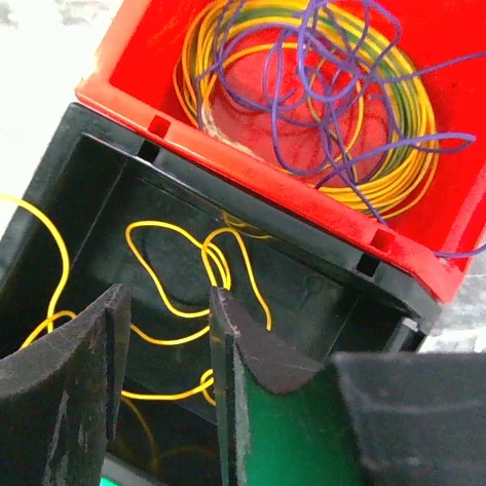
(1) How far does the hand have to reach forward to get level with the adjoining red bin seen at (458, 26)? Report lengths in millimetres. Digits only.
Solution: 114
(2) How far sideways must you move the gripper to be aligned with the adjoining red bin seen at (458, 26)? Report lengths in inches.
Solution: right 4.9
